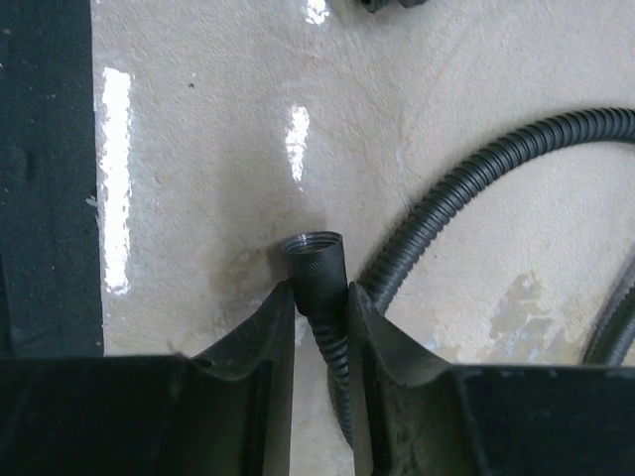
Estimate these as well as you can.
- What's the range from the camera to the point at (250, 132)?
- 131 mm
- Farther one, the hose at (466, 189) or the point at (71, 68)?
- the hose at (466, 189)
- What depth would a depth sensor at the camera report for the point at (406, 97)?
- 141 mm
